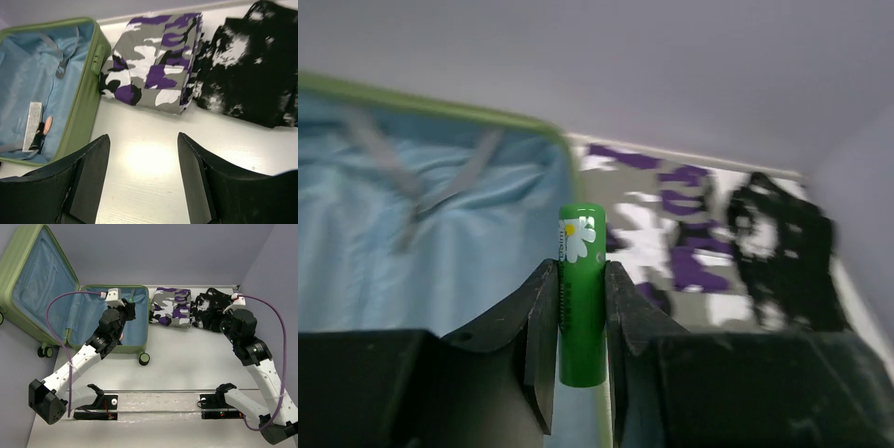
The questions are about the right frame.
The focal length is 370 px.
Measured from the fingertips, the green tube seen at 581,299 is 0.019 meters away.
